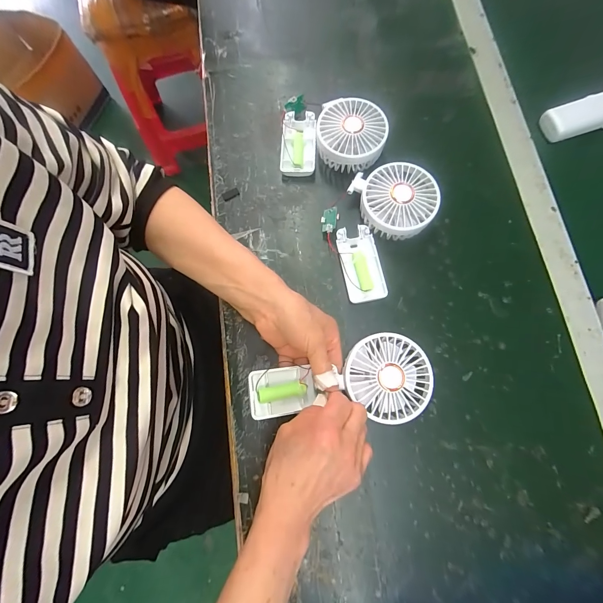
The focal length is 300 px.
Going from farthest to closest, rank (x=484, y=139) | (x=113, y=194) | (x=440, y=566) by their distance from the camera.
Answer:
(x=484, y=139) → (x=440, y=566) → (x=113, y=194)

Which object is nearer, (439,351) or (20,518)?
(20,518)

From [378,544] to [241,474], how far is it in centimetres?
15.6

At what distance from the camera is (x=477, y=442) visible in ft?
1.067

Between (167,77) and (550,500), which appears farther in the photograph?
(167,77)

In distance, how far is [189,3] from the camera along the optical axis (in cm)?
75.8

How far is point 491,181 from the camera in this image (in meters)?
0.398

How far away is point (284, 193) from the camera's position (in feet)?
1.307

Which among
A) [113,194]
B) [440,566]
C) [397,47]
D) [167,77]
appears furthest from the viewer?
[167,77]

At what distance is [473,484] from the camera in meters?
0.317

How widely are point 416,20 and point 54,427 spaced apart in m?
0.678

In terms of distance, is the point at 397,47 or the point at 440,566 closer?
the point at 440,566

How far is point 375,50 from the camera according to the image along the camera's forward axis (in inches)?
17.33

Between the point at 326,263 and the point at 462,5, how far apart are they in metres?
0.478

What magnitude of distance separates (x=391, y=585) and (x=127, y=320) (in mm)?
351

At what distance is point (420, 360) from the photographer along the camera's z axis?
30.4 centimetres

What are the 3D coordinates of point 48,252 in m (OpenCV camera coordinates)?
(-0.161, -0.031, 0.191)

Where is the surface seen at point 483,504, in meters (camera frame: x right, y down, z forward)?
(0.188, 0.210, 0.312)

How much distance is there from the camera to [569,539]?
0.305 m

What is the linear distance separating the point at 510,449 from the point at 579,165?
43.7 cm

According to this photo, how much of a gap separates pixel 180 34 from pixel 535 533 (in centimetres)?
125.7

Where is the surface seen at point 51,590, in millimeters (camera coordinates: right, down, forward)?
(-132, 152, 159)

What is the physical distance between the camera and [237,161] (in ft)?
1.356
